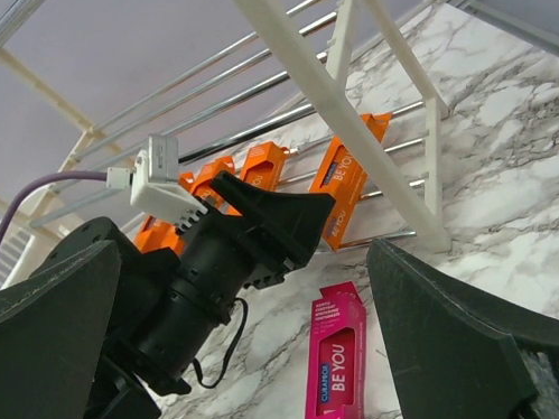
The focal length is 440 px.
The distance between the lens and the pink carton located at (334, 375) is 14 in.
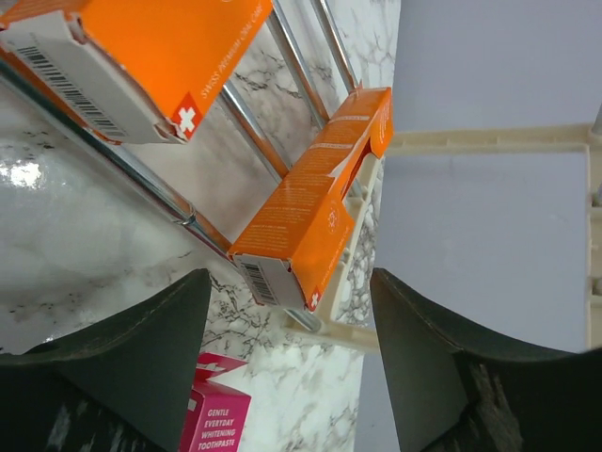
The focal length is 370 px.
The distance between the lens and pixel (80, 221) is 5 in.
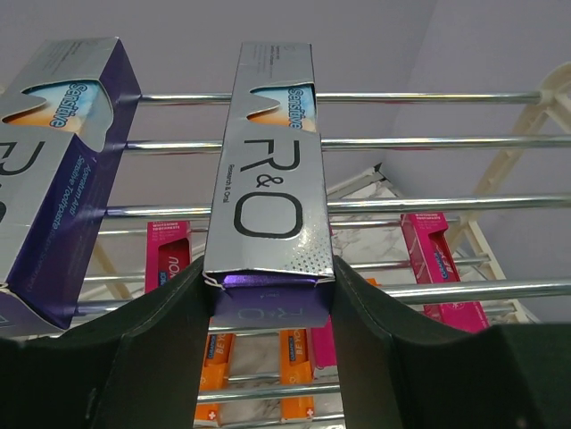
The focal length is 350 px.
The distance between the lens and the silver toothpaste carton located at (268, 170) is 6 in.
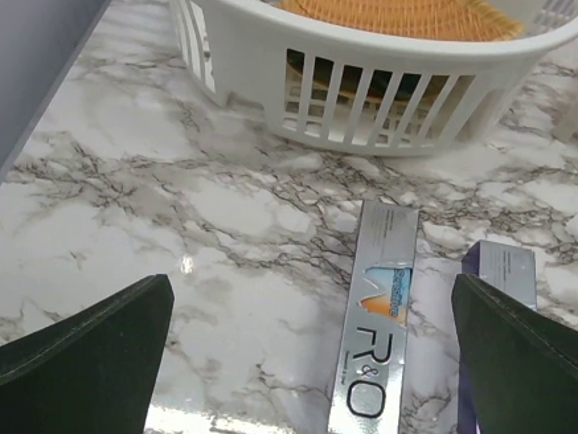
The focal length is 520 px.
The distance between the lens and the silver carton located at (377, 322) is 15 in.
